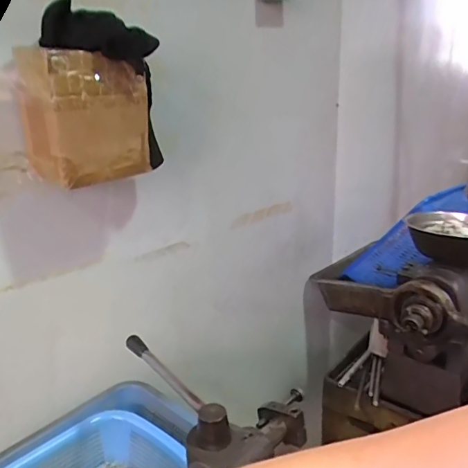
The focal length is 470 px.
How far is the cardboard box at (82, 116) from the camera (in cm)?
66.2
